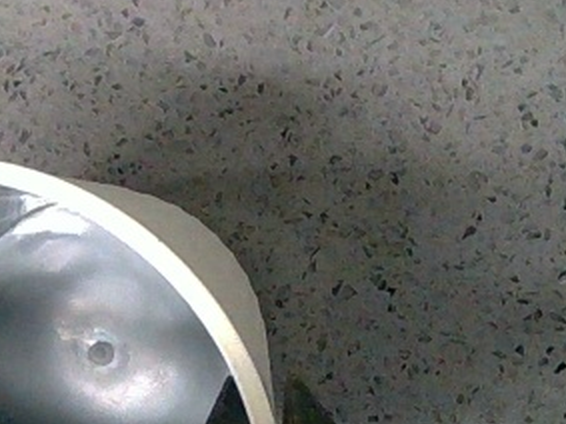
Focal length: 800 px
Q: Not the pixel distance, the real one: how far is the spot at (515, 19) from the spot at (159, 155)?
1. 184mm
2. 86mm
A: 2
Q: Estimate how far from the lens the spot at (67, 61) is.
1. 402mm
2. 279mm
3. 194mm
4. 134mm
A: 3
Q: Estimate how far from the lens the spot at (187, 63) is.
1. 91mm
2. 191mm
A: 2
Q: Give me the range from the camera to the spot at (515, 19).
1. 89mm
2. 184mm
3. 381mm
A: 2
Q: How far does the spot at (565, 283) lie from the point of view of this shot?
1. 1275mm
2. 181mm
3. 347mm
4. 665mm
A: 2
